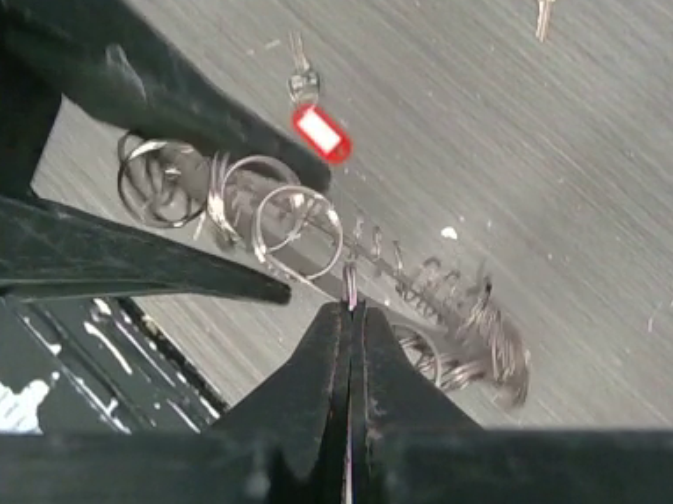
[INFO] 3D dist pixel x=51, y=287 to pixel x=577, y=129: 390 millimetres
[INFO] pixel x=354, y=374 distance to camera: 103 millimetres
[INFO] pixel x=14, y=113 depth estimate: 166 millimetres
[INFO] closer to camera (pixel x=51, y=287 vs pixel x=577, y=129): pixel x=51, y=287
